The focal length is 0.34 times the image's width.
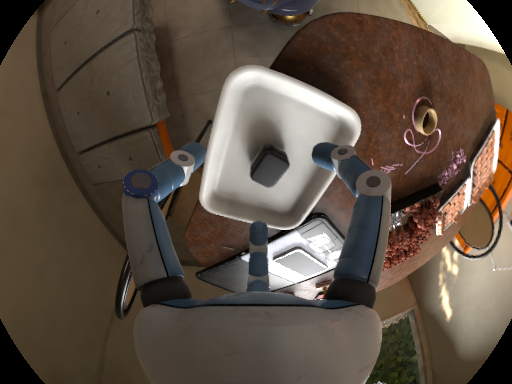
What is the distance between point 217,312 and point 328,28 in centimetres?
24.1

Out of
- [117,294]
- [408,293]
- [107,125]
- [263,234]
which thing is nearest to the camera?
[263,234]

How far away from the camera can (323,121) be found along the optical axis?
188mm

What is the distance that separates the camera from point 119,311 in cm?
24.1

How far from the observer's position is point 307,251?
1.143 ft

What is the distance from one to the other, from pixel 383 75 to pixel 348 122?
0.091 m

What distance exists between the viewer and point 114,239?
1693 mm

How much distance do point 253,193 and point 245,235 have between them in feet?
0.366

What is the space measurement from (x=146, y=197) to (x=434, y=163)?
43.9 cm

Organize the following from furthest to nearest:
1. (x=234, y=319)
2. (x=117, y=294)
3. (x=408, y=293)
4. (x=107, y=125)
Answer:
(x=408, y=293)
(x=107, y=125)
(x=117, y=294)
(x=234, y=319)

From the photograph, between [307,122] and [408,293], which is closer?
[307,122]

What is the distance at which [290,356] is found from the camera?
1.8 cm

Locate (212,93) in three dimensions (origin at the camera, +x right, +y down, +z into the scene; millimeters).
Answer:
(-242, -549, 829)

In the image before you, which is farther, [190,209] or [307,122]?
[190,209]

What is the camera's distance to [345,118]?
0.173 m

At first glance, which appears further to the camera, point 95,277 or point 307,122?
point 95,277

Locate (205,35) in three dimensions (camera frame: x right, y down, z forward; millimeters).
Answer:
(-266, -824, 611)

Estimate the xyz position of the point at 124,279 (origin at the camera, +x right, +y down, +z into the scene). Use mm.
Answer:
(-278, 185, 255)

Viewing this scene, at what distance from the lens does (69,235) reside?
987mm

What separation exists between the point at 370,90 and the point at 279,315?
0.807 feet

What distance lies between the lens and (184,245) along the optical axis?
1.760 meters

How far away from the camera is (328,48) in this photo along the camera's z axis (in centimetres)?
13.4

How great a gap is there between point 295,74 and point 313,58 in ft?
0.098
